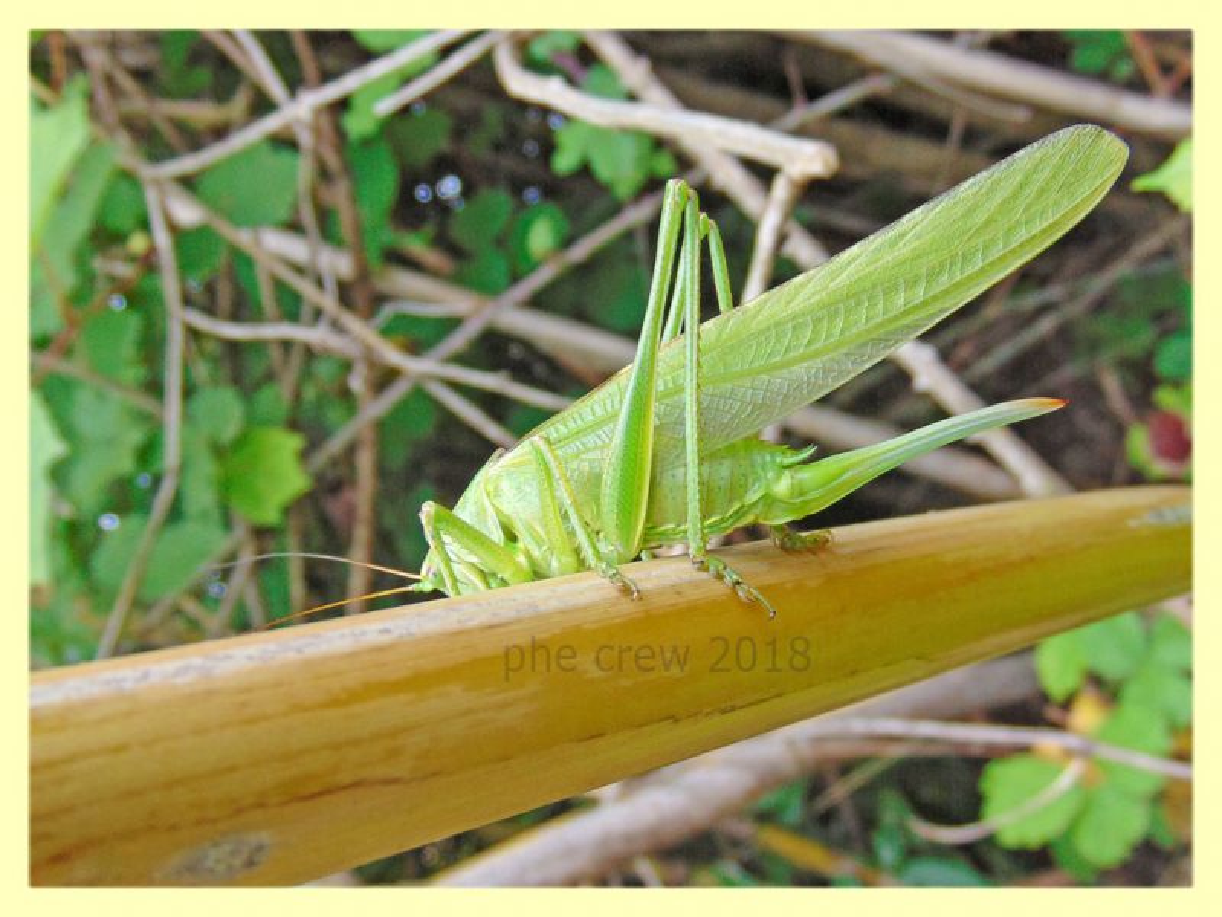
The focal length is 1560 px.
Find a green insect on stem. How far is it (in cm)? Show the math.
Pixel: (750, 382)
Edge pixels: (420, 590), (1123, 150)
Apparent size = sqrt((1123 - 420)^2 + (590 - 150)^2) = 829 px
Real size: about 6.9 cm
Distance = focal length * real size / apparent size = 1560 * 6.9 / 829 = 13.0 cm
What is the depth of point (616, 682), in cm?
9.9
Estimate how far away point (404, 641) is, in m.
0.093
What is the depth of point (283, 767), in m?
0.089
